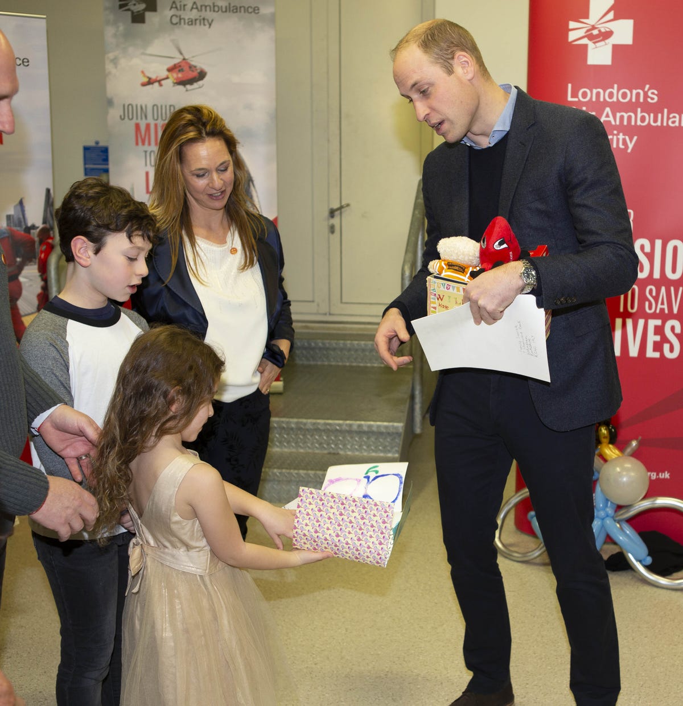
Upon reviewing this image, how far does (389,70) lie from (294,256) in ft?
5.14

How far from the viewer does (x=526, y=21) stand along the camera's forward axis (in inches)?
148

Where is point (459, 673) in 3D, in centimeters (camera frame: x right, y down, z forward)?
(38, 104, 258)

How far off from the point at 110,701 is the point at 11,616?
1121 millimetres

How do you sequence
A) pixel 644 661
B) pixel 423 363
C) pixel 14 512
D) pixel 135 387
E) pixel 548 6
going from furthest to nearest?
pixel 423 363
pixel 548 6
pixel 644 661
pixel 135 387
pixel 14 512

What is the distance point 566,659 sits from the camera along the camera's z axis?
8.63 ft

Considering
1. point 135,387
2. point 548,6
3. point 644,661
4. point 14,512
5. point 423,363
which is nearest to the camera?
point 14,512

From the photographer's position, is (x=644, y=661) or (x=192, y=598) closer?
(x=192, y=598)

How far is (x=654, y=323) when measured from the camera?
3.26 m

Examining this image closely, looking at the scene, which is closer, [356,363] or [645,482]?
[645,482]

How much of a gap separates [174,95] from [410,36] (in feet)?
12.9

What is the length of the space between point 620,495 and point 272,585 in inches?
55.7

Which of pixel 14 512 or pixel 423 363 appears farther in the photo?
pixel 423 363

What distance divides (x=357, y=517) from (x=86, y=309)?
2.80 ft

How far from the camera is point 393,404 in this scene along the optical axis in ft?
15.2

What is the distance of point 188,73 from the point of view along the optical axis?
5418mm

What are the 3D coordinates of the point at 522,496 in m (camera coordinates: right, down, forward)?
(0.77, 0.61, 3.36)

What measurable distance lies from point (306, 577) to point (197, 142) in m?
1.83

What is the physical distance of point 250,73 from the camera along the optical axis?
5266mm

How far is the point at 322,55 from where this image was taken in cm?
592

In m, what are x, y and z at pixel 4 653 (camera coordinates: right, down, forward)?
(-1.17, 1.05, 2.77)

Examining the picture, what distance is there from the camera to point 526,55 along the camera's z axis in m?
3.85

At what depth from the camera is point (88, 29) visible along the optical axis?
246 inches
